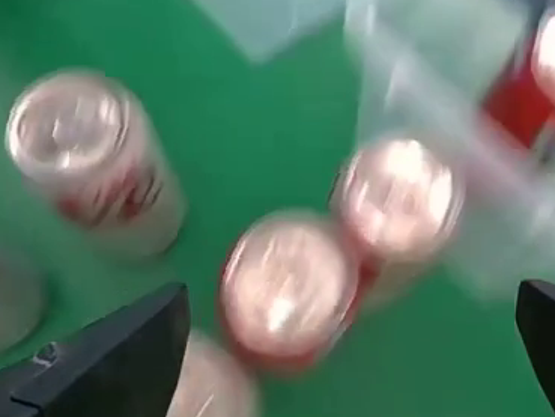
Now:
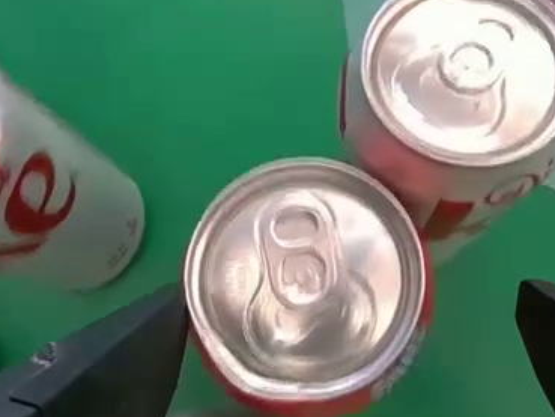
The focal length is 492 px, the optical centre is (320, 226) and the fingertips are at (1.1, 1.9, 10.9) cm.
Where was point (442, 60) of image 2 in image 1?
[389, 188]
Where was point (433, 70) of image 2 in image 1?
[382, 191]
